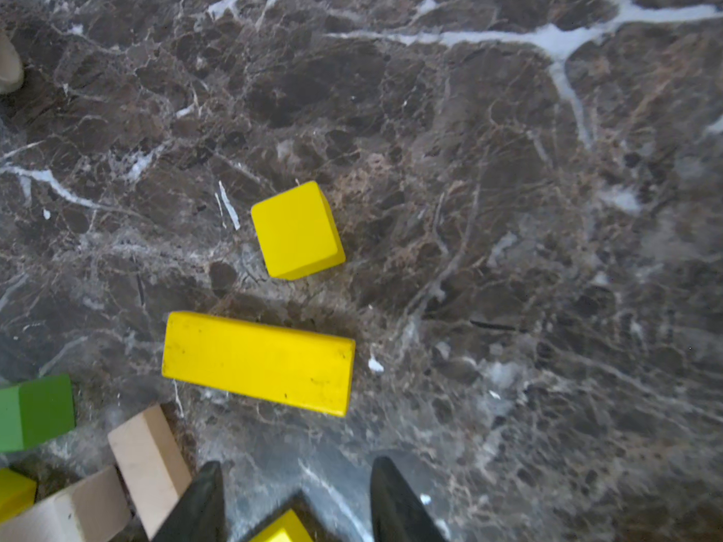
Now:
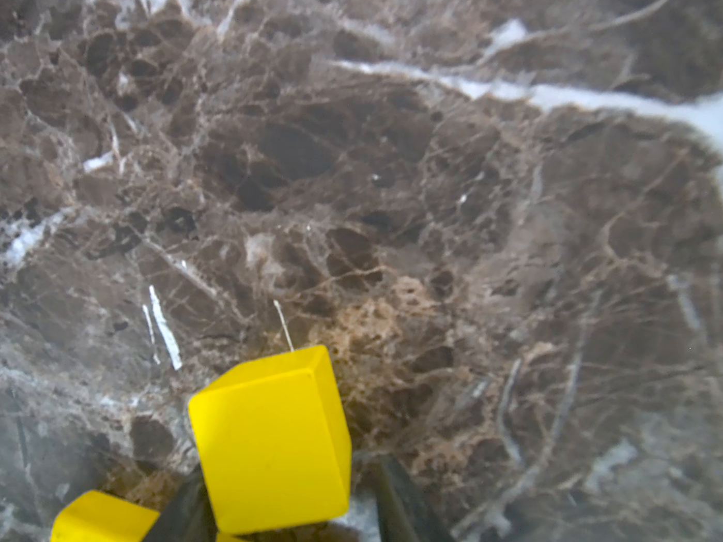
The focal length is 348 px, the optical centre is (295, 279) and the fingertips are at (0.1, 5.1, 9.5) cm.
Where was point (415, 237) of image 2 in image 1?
[378, 129]
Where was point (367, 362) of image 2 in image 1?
[353, 207]
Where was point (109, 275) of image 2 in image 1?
[193, 178]
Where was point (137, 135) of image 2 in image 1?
[209, 92]
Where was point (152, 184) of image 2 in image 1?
[219, 120]
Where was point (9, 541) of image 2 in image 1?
[132, 355]
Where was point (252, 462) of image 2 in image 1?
[286, 235]
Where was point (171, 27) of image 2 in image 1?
[227, 26]
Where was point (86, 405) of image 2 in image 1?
[181, 260]
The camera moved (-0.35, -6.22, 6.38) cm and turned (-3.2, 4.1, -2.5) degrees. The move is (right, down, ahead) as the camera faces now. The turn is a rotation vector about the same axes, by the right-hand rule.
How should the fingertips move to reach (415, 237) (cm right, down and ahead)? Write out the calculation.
In image 1: (378, 129)
Lens distortion: small, but non-square pixels can throw off triangulation
Estimated depth ≈ 9.8 cm
Right of the camera = (x - centre x) · depth / focal length = (415 - 295) · 9.8 / 348 = 3.4 cm
Down from the camera = (y - centre y) · depth / focal length = (237 - 279) · 9.8 / 348 = -1.2 cm
From the fingertips = (right, down, depth) - fingertips = (3.4, -1.2, 9.8) - (0.1, 5.1, 9.5) = (3.3, -6.3, 0.3) cm
If I closed now, would that point be between the fingertips? no
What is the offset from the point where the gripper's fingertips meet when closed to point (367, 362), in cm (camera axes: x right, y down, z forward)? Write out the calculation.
In image 1: (353, 207)
Lens distortion: small, but non-square pixels can throw off triangulation
Estimated depth ≈ 10.1 cm
Right of the camera = (x - centre x) · depth / focal length = (367 - 295) · 10.1 / 348 = 2.1 cm
Down from the camera = (y - centre y) · depth / focal length = (362 - 279) · 10.1 / 348 = 2.4 cm
From the fingertips = (right, down, depth) - fingertips = (2.1, 2.4, 10.1) - (0.1, 5.1, 9.5) = (2.0, -2.7, 0.6) cm
If I closed now, would that point be between the fingertips? no
